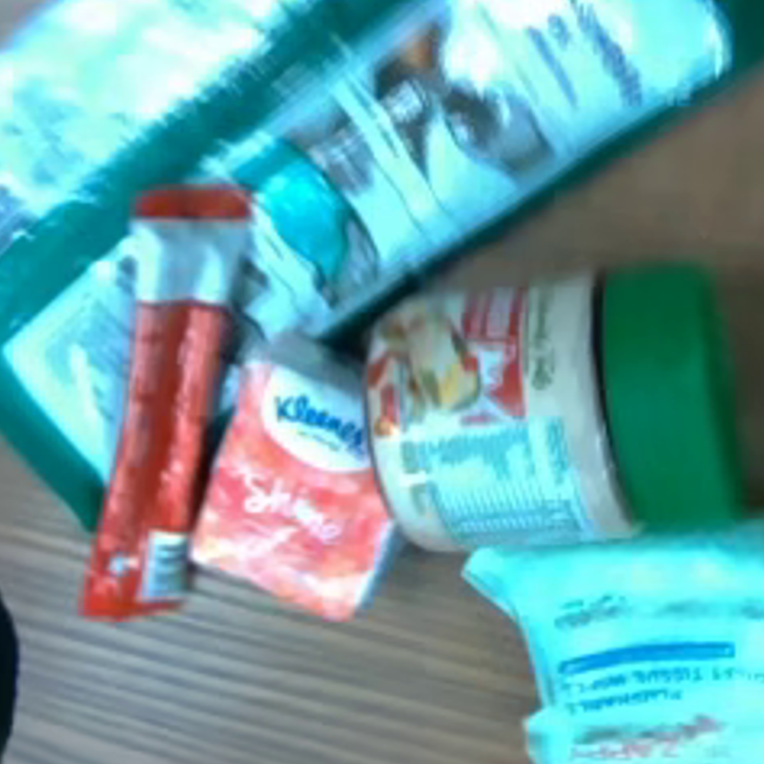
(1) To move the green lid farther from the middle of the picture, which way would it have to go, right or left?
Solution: Right
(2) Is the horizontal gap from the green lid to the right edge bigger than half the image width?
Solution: No
